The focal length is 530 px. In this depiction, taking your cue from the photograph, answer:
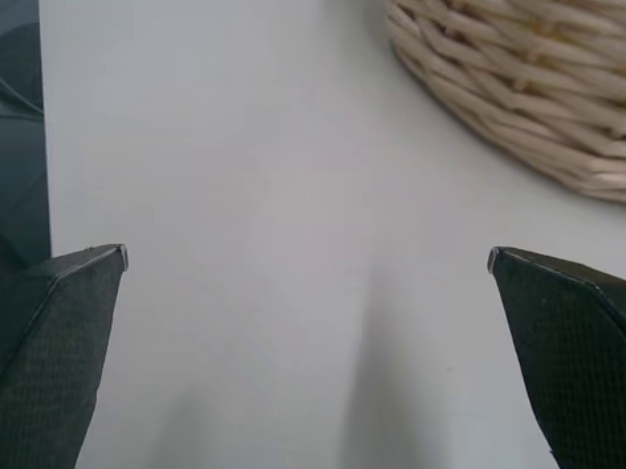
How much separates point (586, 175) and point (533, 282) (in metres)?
0.104

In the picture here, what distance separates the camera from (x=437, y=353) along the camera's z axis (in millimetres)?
137

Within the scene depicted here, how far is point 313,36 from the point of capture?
21.8cm

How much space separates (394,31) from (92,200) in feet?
0.445

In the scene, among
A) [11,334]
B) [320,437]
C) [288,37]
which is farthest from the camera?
[288,37]

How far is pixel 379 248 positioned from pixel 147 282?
6.7 centimetres

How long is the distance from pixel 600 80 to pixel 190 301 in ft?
0.446

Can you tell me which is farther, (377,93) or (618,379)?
(377,93)

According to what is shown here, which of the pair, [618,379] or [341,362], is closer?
[618,379]

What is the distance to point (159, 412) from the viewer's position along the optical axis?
0.114m

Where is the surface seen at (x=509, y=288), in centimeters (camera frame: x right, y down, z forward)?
(3.5, 1.0, 9.8)

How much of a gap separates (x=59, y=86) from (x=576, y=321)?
183mm

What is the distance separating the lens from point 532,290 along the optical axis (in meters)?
0.090

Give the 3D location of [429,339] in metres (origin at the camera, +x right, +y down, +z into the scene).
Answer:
(0.030, 0.027, 0.139)

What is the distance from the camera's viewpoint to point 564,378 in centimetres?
8.0

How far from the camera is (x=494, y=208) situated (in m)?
0.168

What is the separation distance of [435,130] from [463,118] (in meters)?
0.013

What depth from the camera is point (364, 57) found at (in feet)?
0.697

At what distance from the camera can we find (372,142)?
181 millimetres

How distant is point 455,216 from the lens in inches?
6.50

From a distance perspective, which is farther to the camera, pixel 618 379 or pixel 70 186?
pixel 70 186

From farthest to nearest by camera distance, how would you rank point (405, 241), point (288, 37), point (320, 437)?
point (288, 37), point (405, 241), point (320, 437)

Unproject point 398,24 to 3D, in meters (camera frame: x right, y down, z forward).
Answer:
(0.034, -0.084, 0.212)
